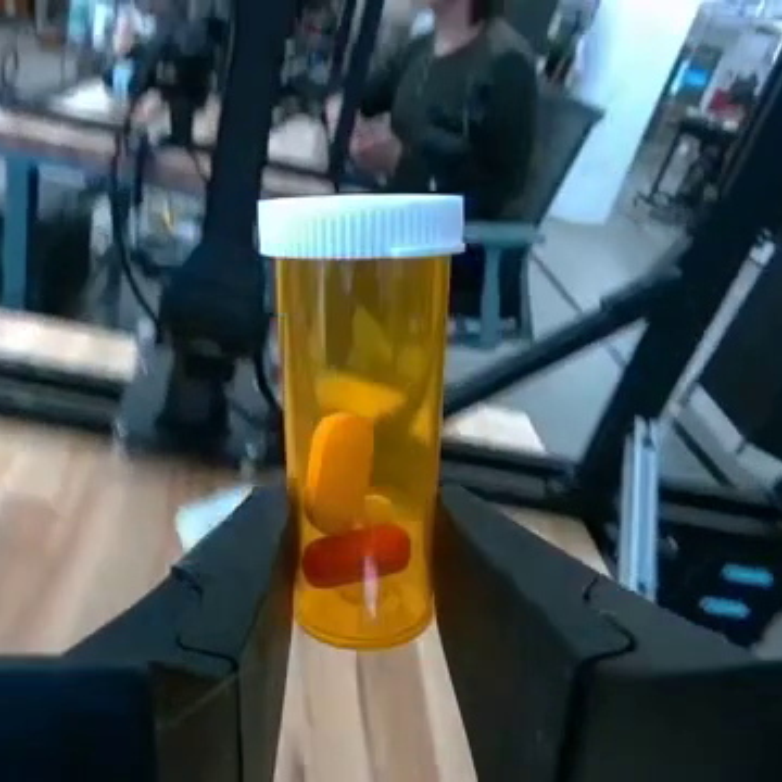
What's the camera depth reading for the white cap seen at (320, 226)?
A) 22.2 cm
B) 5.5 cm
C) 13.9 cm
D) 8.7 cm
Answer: D
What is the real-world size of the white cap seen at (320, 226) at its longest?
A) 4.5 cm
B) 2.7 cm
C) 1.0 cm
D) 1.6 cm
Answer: B
